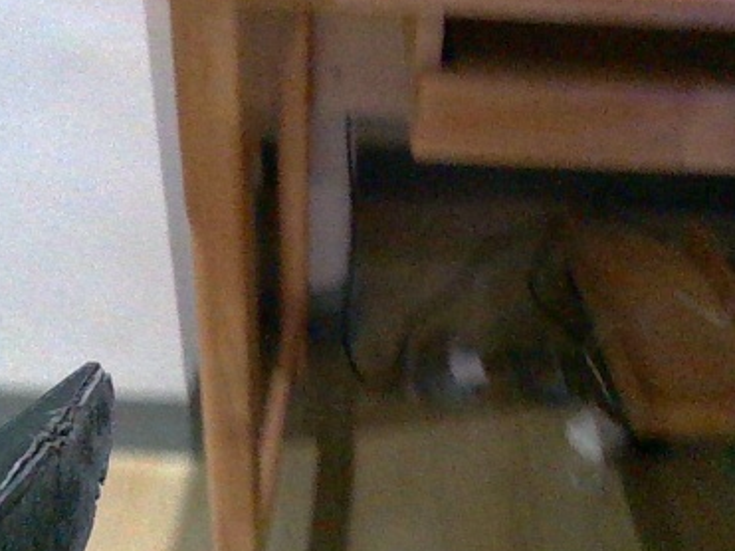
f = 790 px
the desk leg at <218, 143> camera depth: 46 centimetres
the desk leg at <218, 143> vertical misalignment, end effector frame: 12 centimetres down
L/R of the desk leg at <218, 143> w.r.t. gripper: Left
